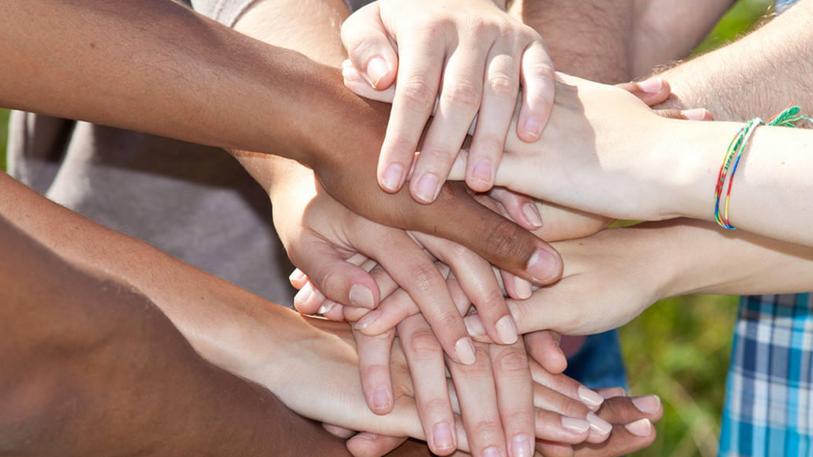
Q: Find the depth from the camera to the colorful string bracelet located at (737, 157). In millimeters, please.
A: 635 millimeters
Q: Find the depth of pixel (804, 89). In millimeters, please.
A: 775 millimeters
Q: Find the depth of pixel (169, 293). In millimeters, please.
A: 687 millimeters
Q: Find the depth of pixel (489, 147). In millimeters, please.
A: 663 millimeters
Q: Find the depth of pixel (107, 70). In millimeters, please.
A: 626 millimeters
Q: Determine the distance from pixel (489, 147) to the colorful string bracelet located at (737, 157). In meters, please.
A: 0.131 meters
